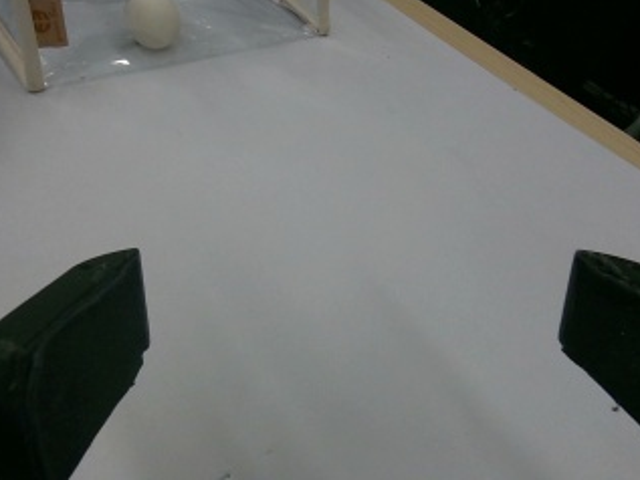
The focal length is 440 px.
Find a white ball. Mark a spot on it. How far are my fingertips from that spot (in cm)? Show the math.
Where the fingertips would meet: at (351, 263), depth ~ 11.2 cm
White ball: at (152, 21), depth ~ 31.5 cm
Ahead = object depth - fingertip depth = 31.5 - 11.2 = 20.3 cm
Right of the fingertips ~ -12.7 cm
Down from the fingertips ~ -16.3 cm
Total distance = sqrt(ahead**2 + right**2 + down**2) = sqrt(20.3**2 + (-12.7)**2 + (-16.3)**2) = 29.0 cm
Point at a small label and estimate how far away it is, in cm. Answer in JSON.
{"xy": [47, 29], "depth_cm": 26.3}
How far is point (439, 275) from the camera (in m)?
0.243
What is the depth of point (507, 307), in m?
0.237
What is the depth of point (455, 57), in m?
0.419
